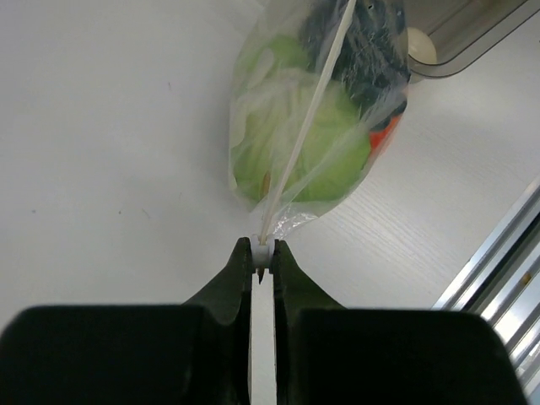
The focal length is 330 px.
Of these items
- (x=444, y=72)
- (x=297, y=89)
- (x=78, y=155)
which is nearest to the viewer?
(x=297, y=89)

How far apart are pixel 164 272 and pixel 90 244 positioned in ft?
0.313

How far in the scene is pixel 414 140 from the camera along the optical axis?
1.209 feet

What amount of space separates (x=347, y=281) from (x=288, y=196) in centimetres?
20.6

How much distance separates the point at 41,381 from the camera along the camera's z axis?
0.095 feet

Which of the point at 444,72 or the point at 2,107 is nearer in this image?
the point at 444,72

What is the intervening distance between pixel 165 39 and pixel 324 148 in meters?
0.304

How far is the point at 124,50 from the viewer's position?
1.306 ft

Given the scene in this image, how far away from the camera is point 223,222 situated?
14.85 inches

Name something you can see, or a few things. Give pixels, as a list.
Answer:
- pale green cabbage (295, 160)
- zipper (305, 126)

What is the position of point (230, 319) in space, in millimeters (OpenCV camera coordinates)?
(-8, 23, 65)

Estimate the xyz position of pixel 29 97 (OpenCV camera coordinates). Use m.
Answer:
(-0.298, -0.134, 0.402)

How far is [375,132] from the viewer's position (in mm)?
212

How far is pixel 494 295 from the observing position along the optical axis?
35.2cm

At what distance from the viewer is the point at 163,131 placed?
0.389 meters

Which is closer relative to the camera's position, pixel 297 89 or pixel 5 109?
pixel 297 89

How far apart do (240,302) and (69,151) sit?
0.403 meters

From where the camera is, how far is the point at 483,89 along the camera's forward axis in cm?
36.7
